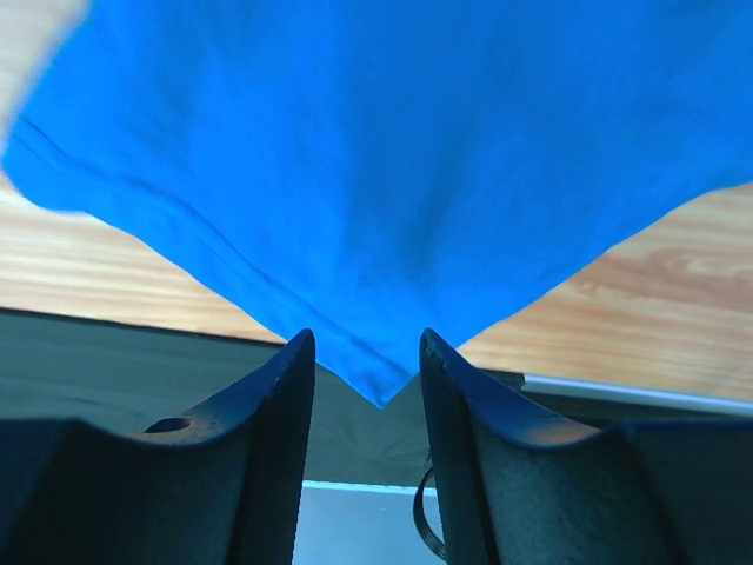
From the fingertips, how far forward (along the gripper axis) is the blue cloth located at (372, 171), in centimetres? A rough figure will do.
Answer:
Approximately 3 cm
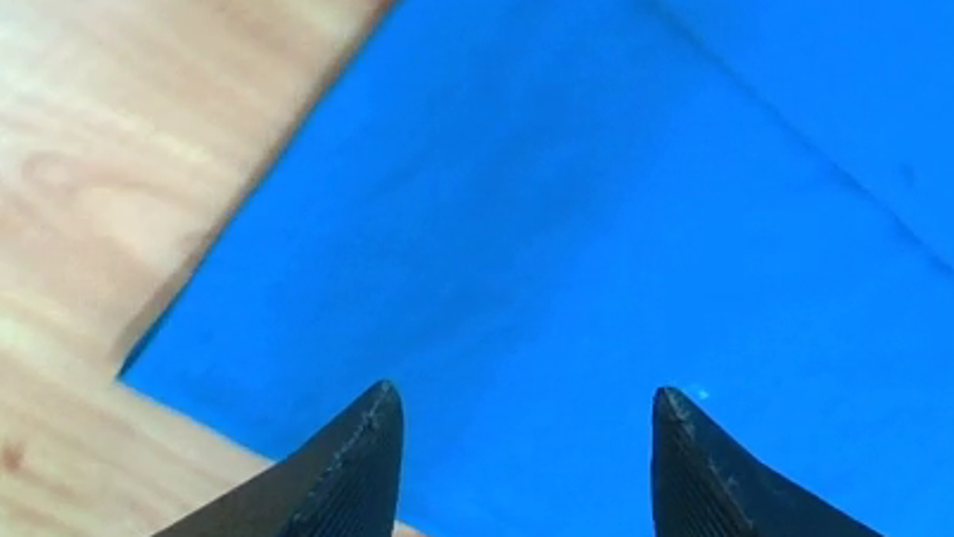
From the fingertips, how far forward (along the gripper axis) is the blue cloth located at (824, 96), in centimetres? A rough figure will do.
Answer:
Approximately 15 cm
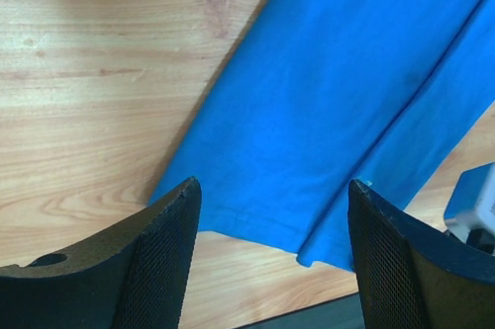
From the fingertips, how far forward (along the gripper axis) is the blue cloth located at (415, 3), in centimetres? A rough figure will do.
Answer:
Approximately 15 cm
